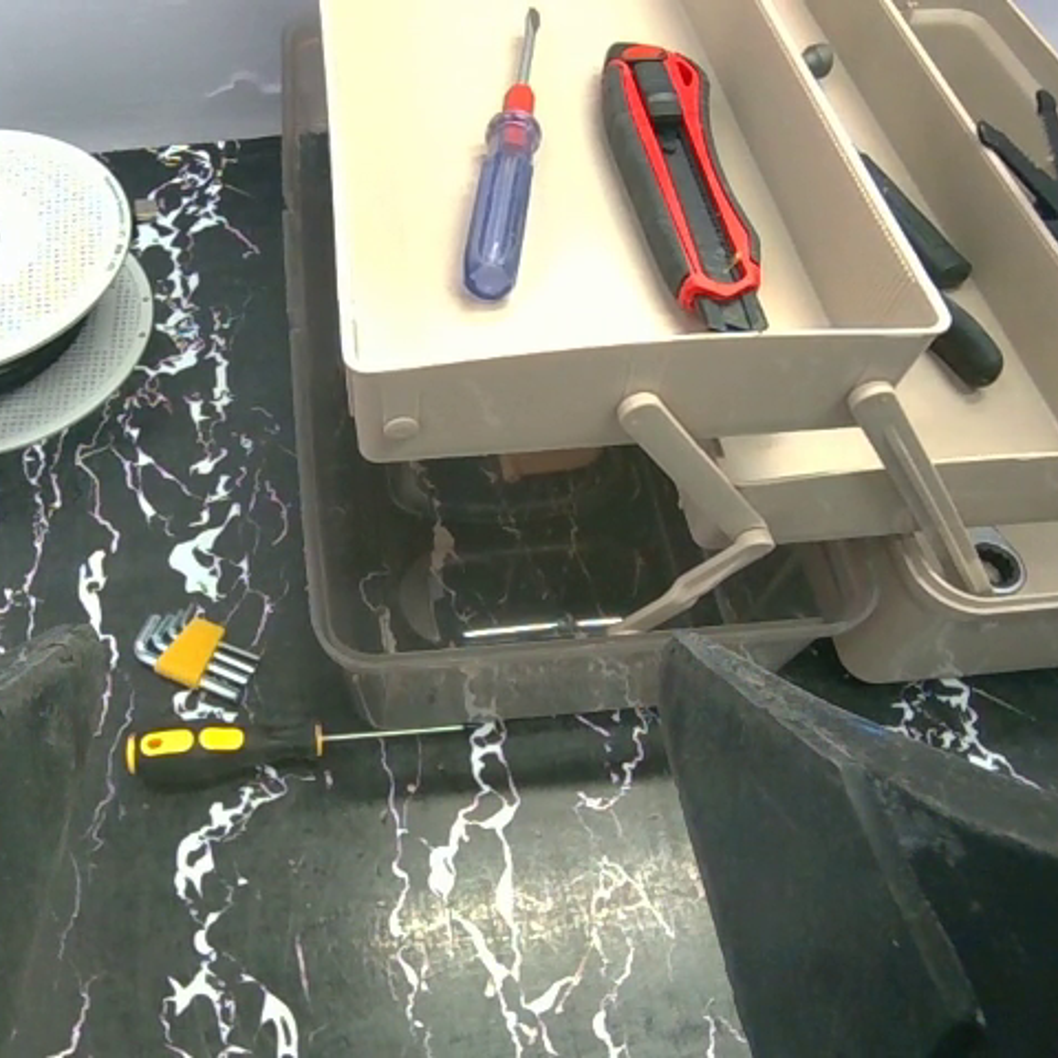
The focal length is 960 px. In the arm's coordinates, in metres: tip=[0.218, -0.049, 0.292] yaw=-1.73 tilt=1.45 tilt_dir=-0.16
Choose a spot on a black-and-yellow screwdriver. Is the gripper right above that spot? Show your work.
Black-and-yellow screwdriver: pixel (190, 754)
Where the gripper would land: (373, 956)
Offset right in the image ≈ -0.079 m
Offset up in the image ≈ 0.076 m
Image right, in the arm's axes = (cos(yaw), sin(yaw)) = (cos(-1.73), sin(-1.73)) = (-0.159, -0.987)
Image up, in the arm's axes = (-sin(yaw), cos(yaw)) = (0.987, -0.159)
Move = offset right × image right + offset up × image up = -0.079 × (-0.159, -0.987) + 0.076 × (0.987, -0.159) = (0.088, 0.066) m
New position = tip + move = (0.218, -0.049) + (0.088, 0.066) = (0.306, 0.017) m
Distance to move = √(0.088² + 0.066²) = 0.110 m
Lined up (within 0.02 m)? 0.110 ≥ 0.02, so no
